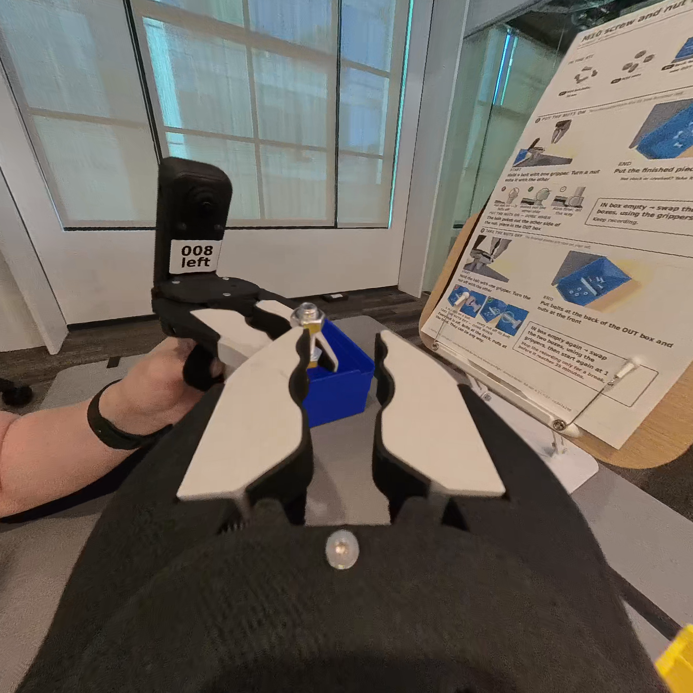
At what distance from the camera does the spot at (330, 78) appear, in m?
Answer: Roughly 2.601 metres from the viewpoint.
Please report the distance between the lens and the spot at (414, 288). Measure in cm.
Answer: I'd say 360.7 centimetres.
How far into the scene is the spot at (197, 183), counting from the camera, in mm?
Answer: Maybe 191 millimetres.
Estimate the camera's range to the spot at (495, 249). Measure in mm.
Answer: The spot at (495, 249) sits about 414 millimetres away.
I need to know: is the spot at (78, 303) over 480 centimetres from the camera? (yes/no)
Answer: no
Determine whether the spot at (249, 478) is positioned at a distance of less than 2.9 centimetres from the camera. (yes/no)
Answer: no
